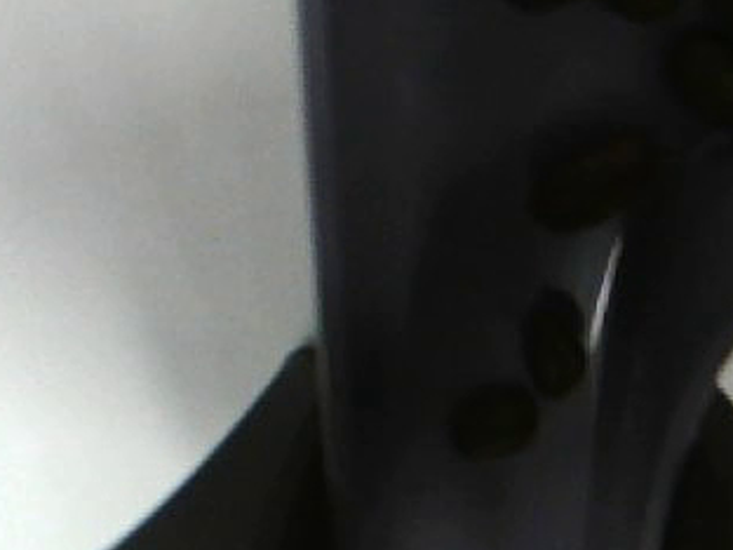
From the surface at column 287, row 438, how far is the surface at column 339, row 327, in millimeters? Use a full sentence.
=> A straight line from the surface at column 287, row 438 to the surface at column 339, row 327 would be 25 mm long.
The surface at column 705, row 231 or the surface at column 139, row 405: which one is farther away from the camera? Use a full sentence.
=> Comparing the surface at column 139, row 405 and the surface at column 705, row 231, the more distant object is the surface at column 139, row 405.
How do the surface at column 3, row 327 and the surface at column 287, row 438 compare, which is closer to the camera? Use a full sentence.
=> Looking at the surface at column 3, row 327 and the surface at column 287, row 438, the camera sits closer to the surface at column 287, row 438.
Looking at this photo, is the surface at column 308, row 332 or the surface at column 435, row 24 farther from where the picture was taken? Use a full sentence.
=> Of the surface at column 308, row 332 and the surface at column 435, row 24, the one sitting further away is the surface at column 308, row 332.
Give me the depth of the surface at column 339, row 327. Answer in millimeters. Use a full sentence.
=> By my estimate, the surface at column 339, row 327 is 123 mm from the camera.
